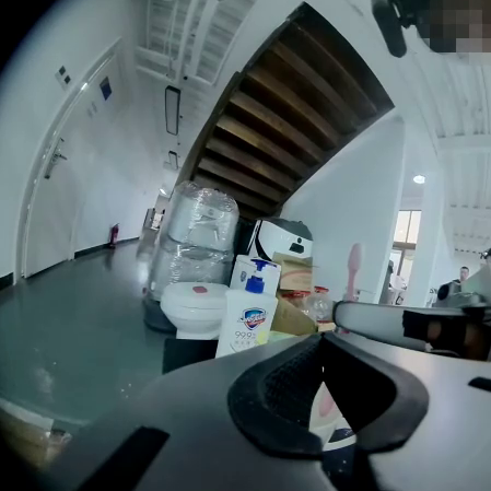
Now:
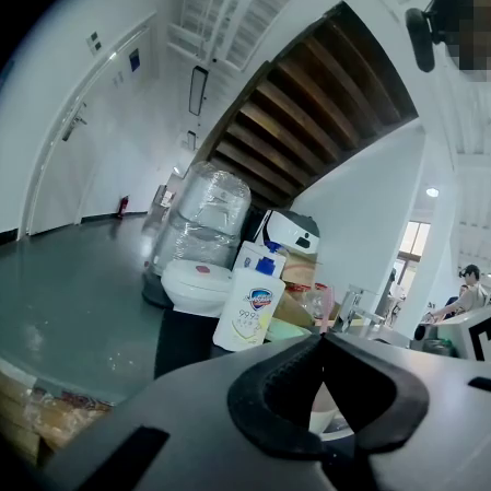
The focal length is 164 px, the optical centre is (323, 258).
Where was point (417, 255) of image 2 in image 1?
[412, 243]
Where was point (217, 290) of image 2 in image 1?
[217, 308]
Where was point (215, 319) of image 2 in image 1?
[215, 342]
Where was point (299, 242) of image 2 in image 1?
[292, 248]
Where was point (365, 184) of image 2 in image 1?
[351, 181]
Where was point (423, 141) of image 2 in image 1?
[403, 130]
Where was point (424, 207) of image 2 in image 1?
[413, 195]
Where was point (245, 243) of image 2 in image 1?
[239, 257]
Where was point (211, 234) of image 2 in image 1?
[204, 253]
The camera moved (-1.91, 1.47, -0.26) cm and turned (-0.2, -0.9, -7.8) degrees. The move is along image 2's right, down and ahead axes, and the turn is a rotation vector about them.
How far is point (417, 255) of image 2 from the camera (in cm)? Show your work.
Same point in image 1: (412, 243)
Lens distortion: too large to triangulate
Estimated depth ≈ 418.8 cm
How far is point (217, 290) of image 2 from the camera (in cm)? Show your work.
Same point in image 1: (217, 308)
Lens distortion: too large to triangulate
Estimated depth ≈ 75.8 cm
